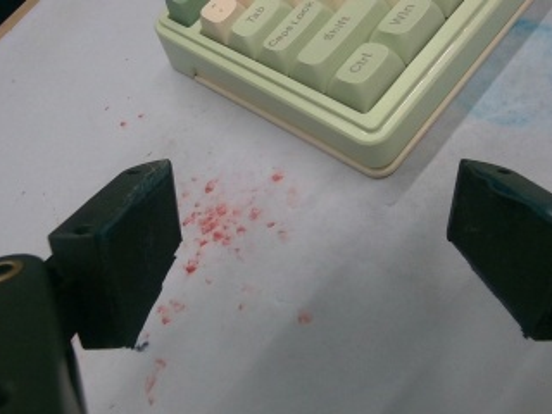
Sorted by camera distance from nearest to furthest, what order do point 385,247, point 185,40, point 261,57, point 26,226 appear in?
point 385,247 < point 261,57 < point 185,40 < point 26,226

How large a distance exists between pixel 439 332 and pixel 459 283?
0.052 feet

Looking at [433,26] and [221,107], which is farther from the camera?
[221,107]

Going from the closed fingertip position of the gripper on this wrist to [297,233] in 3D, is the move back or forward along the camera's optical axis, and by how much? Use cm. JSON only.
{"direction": "forward", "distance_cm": 3.1}

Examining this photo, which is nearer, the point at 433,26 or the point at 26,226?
the point at 433,26

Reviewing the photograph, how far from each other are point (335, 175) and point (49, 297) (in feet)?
0.338

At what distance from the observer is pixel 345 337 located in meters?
0.116

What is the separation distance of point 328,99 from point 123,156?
121 millimetres

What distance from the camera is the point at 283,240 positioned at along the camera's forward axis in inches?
5.49

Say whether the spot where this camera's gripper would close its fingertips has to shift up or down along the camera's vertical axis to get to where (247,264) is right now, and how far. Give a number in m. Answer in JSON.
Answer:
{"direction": "down", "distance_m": 0.026}

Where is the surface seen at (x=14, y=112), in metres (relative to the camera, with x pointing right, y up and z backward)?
(-0.182, 0.066, -0.269)

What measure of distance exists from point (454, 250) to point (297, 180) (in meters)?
0.064

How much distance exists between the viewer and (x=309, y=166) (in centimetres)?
15.0

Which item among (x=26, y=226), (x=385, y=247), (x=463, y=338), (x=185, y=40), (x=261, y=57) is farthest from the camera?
(x=26, y=226)

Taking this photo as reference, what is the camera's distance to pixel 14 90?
0.938 ft

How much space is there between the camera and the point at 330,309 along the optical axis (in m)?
0.121

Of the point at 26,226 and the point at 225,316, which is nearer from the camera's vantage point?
the point at 225,316

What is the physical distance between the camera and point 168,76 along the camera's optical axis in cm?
21.7

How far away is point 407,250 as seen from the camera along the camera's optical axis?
12.0cm

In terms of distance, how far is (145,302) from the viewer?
3.39 inches

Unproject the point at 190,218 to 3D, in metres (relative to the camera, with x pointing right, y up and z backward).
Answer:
(-0.036, -0.005, -0.163)

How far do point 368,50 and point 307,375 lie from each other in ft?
0.353

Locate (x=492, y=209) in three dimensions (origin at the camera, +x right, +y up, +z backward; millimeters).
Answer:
(49, -1, -82)

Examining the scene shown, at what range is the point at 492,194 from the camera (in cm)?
8.2

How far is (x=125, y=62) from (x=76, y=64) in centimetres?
4.9

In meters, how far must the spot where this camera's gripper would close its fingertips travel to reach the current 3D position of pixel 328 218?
0.032

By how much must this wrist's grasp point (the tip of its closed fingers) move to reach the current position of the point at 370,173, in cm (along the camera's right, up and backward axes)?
(2.4, 0.8, -2.6)
